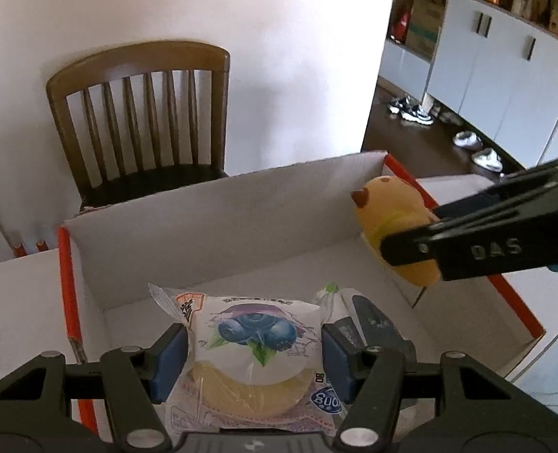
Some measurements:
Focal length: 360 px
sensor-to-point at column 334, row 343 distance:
12.3 cm
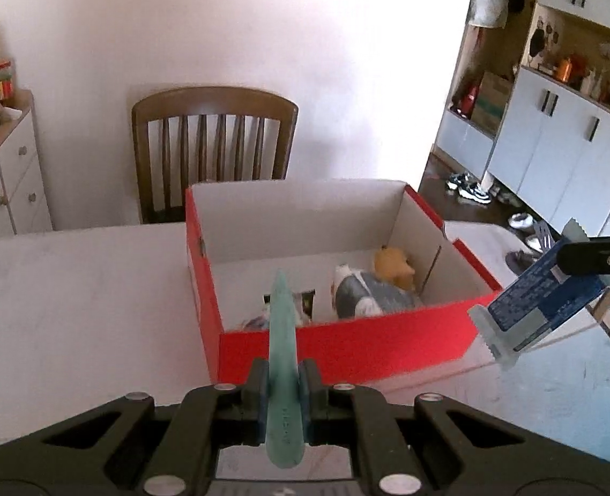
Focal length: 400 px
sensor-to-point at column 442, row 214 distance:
239.2 cm
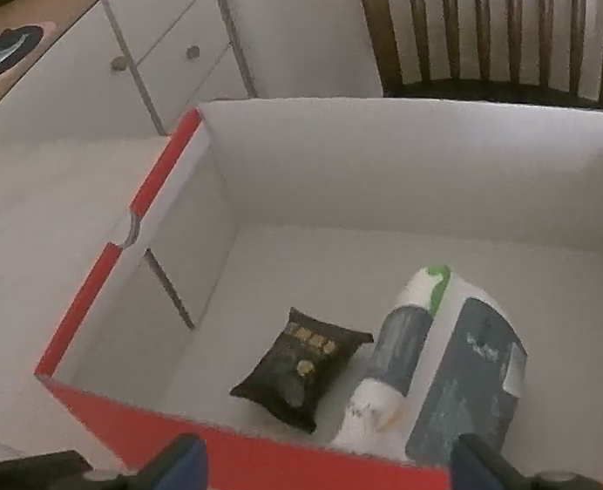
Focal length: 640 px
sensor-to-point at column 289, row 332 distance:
37.0 cm
